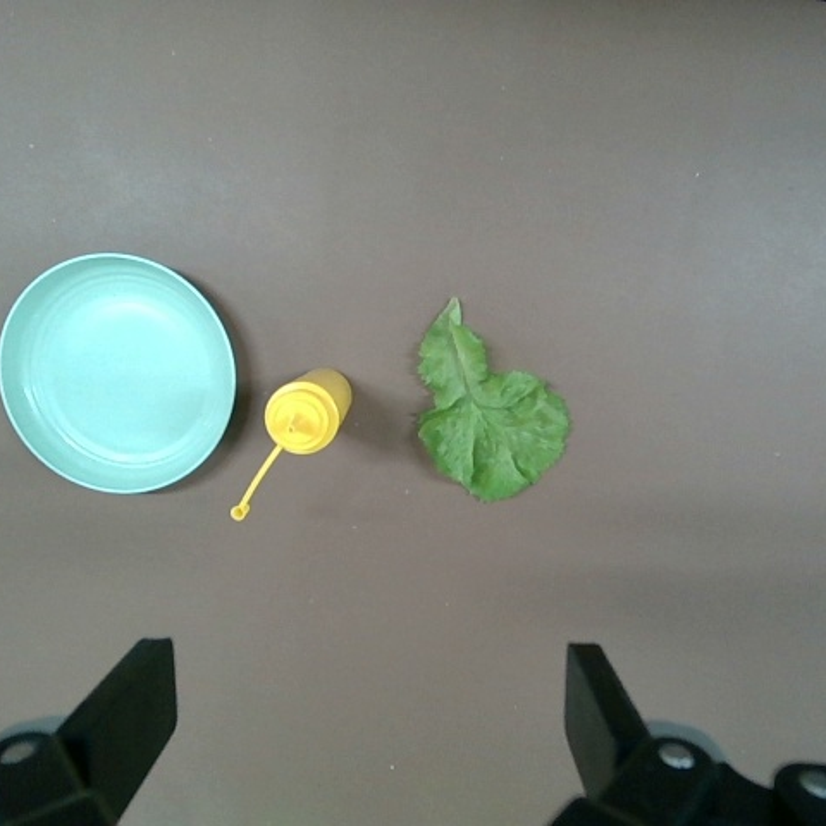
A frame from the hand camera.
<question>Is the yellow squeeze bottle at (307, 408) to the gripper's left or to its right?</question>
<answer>Left</answer>
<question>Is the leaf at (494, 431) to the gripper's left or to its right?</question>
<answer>Right</answer>
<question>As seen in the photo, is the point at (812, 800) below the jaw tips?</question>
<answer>Yes</answer>
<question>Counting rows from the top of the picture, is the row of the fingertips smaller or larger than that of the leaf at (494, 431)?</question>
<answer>Larger</answer>
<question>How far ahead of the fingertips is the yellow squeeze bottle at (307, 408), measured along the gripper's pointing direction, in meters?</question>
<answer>0.263m</answer>
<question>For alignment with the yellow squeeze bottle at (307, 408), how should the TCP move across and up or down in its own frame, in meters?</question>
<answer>Left: 0.058m and up: 0.034m</answer>
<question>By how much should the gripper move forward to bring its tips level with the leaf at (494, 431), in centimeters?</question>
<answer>40.0cm</answer>
